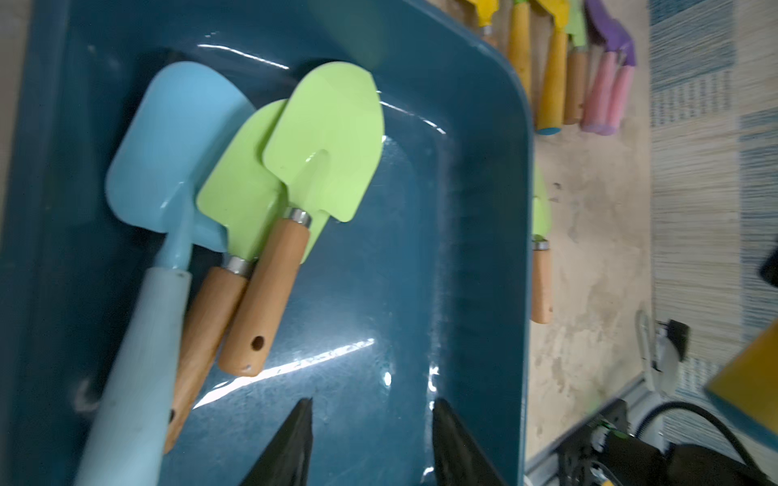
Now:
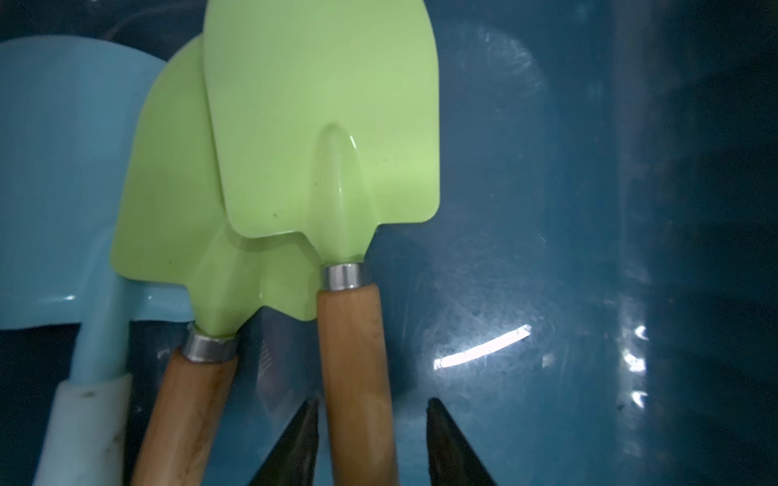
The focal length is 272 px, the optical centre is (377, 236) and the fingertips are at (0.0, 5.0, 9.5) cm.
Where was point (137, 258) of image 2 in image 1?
[211, 202]
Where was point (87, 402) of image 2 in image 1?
[179, 280]
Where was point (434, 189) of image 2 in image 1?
[356, 204]
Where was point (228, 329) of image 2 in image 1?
[251, 258]
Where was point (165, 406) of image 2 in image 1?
[213, 298]
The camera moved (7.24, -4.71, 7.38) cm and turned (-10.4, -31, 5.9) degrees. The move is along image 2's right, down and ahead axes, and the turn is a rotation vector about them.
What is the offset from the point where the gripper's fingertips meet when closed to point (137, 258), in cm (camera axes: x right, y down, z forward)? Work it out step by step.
Same point in image 1: (211, 202)
Lens distortion: small
Without the rotation = (211, 202) rotated by (10.4, 31, -5.9) degrees = (368, 167)
Disparity in x = 368 − 137 = 231 px
Pixels from centre = 368 − 377 = -9 px
Depth = (focal length × move right − pixels from centre × move ahead) / disparity = (272 × 7.24 − (-9) × 7.38) / 231 = (1969.28 − (-66.42)) / 231 = 2035.7 / 231 = 8.8 cm
Right of the camera = (x − centre x) × depth / focal length = (137 − 377) × 8.8 / 272 = -7.8 cm
Down from the camera = (y − centre y) × depth / focal length = (258 − 236) × 8.8 / 272 = 0.7 cm
Offset = (right, down, depth) − fingertips = (-7.8, 0.7, 8.8) − (0.0, 5.0, 9.5) = (-7.8, -4.3, -0.7) cm
Would closing now pinch that exact spot? no
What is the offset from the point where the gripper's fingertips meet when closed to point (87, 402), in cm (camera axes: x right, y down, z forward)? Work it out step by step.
Same point in image 1: (179, 280)
Lens distortion: small
Without the rotation = (179, 280) rotated by (10.4, 31, -5.9) degrees = (356, 235)
Disparity in x = 356 − 87 = 269 px
Pixels from centre = 356 − 377 = -21 px
Depth = (focal length × move right − pixels from centre × move ahead) / disparity = (272 × 7.24 − (-21) × 7.38) / 269 = (1969.28 − (-154.98)) / 269 = 2124.26 / 269 = 7.9 cm
Right of the camera ≈ -8.4 cm
Down from the camera ≈ 4.6 cm
Offset = (right, down, depth) − fingertips = (-8.4, 4.6, 7.9) − (0.0, 5.0, 9.5) = (-8.4, -0.4, -1.6) cm
Would closing now pinch that exact spot? no
